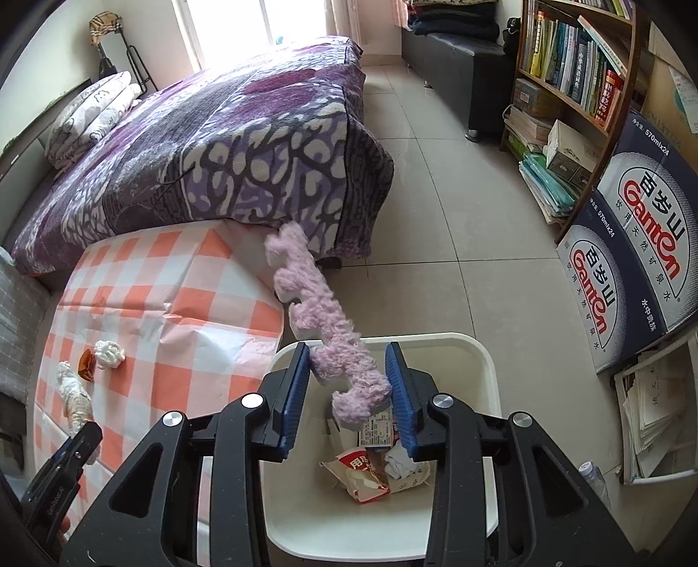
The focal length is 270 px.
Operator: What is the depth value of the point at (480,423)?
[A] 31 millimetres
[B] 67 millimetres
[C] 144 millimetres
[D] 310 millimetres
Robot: [B] 67 millimetres
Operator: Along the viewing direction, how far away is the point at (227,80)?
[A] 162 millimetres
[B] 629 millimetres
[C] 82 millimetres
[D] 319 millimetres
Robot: [B] 629 millimetres
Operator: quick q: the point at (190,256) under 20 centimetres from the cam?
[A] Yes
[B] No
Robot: [B] No
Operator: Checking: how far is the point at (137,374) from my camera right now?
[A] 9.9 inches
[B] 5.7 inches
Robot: [A] 9.9 inches
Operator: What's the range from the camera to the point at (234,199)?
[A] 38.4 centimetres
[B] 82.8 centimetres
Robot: [A] 38.4 centimetres
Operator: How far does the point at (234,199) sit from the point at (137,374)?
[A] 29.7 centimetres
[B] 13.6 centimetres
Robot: [A] 29.7 centimetres
